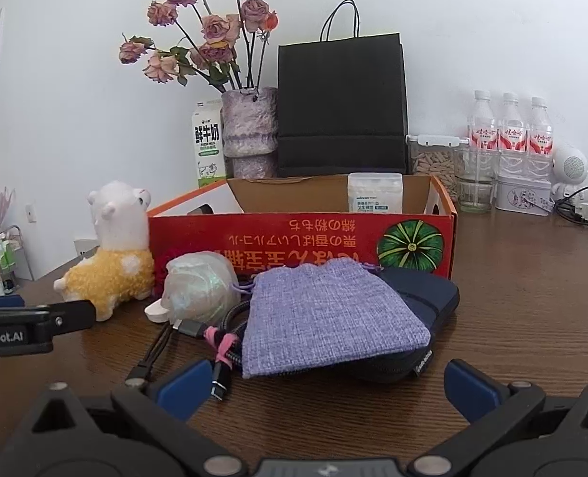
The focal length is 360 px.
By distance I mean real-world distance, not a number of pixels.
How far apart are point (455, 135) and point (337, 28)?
34.5cm

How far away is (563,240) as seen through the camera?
0.40 meters

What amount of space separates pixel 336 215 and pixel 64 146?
127.5 centimetres

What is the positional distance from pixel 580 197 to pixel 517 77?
0.925 ft

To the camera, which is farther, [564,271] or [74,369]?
[564,271]

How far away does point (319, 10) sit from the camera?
2.261 ft

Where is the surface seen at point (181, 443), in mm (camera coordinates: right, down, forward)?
(-23, 39, 59)

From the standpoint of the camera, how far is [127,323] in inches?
11.58

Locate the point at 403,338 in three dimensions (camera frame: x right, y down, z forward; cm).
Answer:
(5.4, 5.0, 16.7)

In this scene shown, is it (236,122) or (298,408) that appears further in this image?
(236,122)

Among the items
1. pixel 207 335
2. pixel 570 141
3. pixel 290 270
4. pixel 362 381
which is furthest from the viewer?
pixel 570 141

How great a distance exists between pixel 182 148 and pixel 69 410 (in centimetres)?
94.8

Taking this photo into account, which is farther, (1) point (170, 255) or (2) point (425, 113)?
(2) point (425, 113)

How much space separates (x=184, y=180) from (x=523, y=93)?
86.5cm

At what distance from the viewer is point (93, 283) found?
0.28 metres

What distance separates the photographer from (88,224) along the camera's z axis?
1.19 m

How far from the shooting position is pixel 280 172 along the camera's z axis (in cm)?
72.6

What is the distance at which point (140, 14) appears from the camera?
84.7 cm

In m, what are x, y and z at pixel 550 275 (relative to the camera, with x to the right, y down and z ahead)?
(0.271, 0.033, 0.306)

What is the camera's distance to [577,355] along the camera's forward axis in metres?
0.18

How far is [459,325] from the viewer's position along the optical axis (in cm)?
24.6

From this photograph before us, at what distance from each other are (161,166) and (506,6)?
3.180 ft

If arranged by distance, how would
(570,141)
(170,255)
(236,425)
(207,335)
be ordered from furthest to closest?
(570,141)
(170,255)
(207,335)
(236,425)
